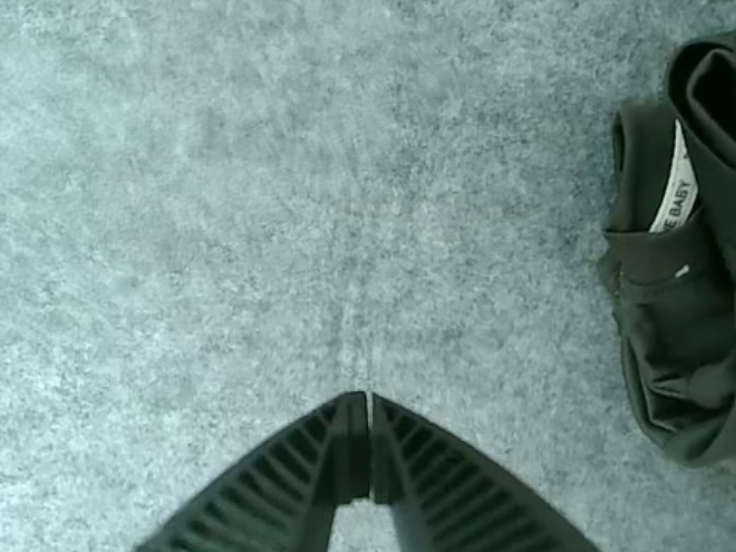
**Find the distance between pixel column 535, row 59 and the camera. I need it in cm. A rough figure will do. Return JSON.**
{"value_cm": 25}

**What is the depth value of pixel column 436, row 548 (cm)? A rough figure will do. Return JSON.**
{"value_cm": 9}

**If you measured from the camera, how much farther would pixel column 0, row 450 be than pixel column 721, row 283 (cm)? A rough figure will do. Return JSON.**
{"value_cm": 6}

**What's the 3D distance pixel column 535, row 59 to pixel column 436, row 548 (cm)? A rough figure will do. Return JSON.**
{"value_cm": 20}

**What's the straight distance from pixel column 322, row 197 over to pixel column 721, row 283 (cm)? A rough figure will do. Return JSON.**
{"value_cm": 14}

**Distance of pixel column 588, row 68 from the lens (cm)? A rough figure will do. Return JSON.**
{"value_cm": 24}

**Report the depth value at pixel column 463, row 118. I need it in cm. A rough figure will do. Return JSON.**
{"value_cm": 25}

**Depth estimate for pixel column 322, row 197, please. I need it in cm. A rough figure will do. Return JSON.**
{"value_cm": 26}

